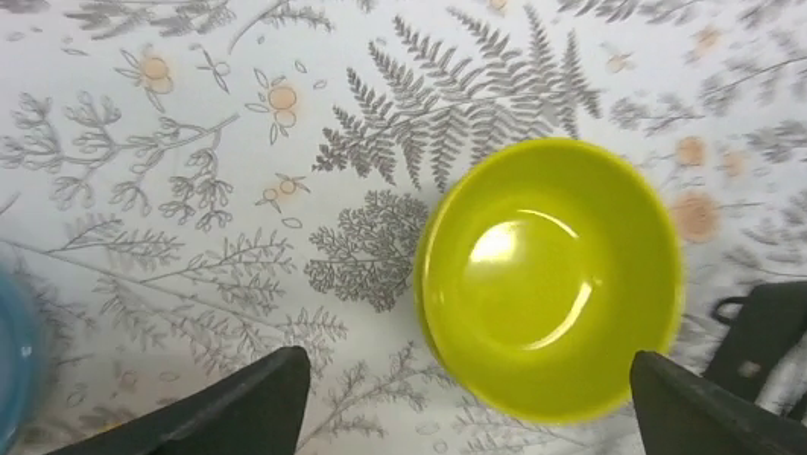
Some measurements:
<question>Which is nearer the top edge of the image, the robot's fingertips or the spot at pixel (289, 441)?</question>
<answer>the robot's fingertips</answer>
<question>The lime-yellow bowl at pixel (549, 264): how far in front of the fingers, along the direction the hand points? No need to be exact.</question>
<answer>around 11 centimetres</answer>
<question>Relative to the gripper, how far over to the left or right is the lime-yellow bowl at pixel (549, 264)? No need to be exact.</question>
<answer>right: 4 centimetres</answer>
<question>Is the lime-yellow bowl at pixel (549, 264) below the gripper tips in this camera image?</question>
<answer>no</answer>
